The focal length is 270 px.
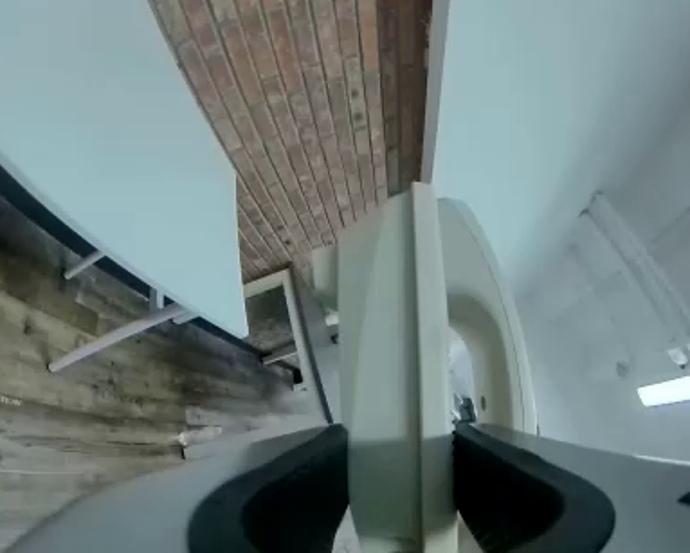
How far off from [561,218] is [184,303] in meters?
2.029

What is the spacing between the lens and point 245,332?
592 mm

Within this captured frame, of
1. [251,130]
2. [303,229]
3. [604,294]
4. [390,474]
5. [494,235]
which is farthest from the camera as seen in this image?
[604,294]

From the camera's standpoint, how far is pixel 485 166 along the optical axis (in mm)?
956

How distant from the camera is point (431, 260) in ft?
0.314

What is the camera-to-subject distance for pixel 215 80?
2.054ft

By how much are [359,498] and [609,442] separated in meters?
3.523

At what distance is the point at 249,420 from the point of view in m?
1.720

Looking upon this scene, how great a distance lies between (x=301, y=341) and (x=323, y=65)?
1057mm

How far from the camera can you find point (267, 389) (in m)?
2.187

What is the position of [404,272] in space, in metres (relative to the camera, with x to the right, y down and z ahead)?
(0.021, -0.001, 0.097)

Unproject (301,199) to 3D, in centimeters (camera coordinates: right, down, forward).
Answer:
(-17.2, -30.1, 106.2)

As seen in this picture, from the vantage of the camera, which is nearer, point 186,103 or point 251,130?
point 186,103

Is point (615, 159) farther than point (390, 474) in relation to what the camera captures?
Yes

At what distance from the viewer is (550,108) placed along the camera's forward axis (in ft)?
2.456

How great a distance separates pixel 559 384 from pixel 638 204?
2.154 m

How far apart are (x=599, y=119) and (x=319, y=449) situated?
152.5cm

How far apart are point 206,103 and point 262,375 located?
2.018 m

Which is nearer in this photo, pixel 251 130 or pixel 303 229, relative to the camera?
pixel 251 130

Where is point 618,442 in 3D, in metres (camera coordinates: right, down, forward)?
(2.655, 1.656, 1.591)

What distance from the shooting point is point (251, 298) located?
5.033 ft

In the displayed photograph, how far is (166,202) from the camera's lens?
1.432 ft

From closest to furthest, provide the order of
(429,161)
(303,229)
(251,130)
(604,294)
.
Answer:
1. (251,130)
2. (429,161)
3. (303,229)
4. (604,294)
